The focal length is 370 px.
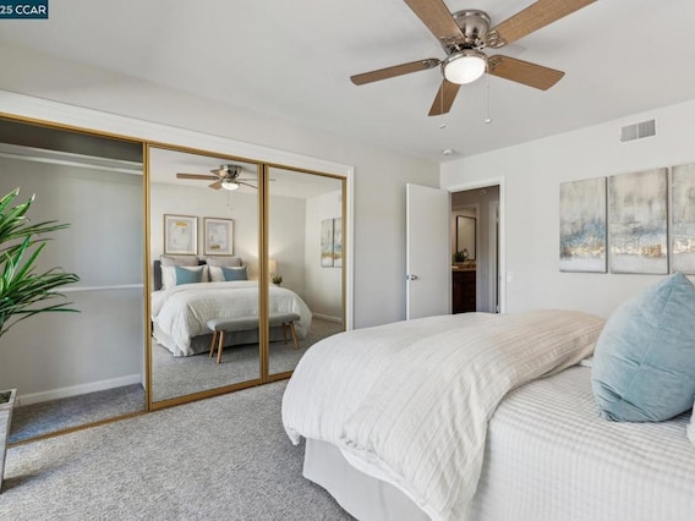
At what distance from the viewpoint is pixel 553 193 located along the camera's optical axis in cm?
371

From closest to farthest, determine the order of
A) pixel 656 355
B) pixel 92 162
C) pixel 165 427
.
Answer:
pixel 656 355 → pixel 165 427 → pixel 92 162

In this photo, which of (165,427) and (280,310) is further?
(280,310)

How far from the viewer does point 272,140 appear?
11.4ft

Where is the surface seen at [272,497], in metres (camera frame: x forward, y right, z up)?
(1.76, -0.36, -1.13)

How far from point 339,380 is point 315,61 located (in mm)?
2068

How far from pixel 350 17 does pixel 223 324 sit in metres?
2.57

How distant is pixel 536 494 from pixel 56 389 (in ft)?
11.6

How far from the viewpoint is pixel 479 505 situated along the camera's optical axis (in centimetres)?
114

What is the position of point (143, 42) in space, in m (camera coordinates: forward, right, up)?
(2.33, -1.26, 1.35)

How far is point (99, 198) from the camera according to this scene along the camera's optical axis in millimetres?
3199

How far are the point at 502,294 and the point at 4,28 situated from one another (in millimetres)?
4586

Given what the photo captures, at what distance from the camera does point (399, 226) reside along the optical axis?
4.43 meters

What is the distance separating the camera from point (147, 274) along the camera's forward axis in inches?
112

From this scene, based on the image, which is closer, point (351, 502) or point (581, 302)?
point (351, 502)

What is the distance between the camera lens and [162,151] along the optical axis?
2929 mm

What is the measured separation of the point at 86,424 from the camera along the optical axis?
2.59 m

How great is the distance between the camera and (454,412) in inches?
44.9

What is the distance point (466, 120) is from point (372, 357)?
273cm

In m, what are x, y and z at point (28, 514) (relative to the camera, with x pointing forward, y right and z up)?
(1.71, -1.42, -1.14)

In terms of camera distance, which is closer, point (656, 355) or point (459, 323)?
point (656, 355)

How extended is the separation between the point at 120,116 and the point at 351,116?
1.83m

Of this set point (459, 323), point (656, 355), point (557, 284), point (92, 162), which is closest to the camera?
point (656, 355)
